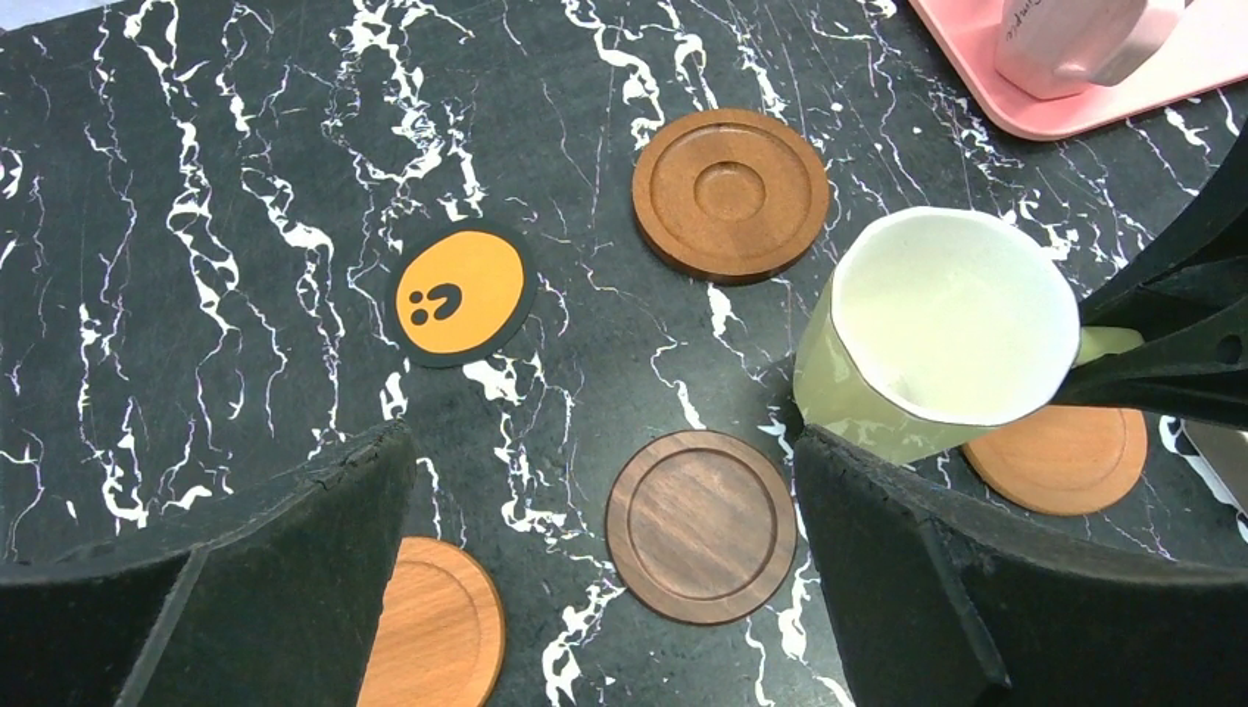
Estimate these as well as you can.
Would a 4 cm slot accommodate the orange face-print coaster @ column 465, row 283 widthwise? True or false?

false

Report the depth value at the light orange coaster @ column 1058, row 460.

approximately 30.2 cm

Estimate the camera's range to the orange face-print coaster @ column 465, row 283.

approximately 34.9 cm

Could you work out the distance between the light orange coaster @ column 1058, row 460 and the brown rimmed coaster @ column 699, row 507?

approximately 17.4 cm

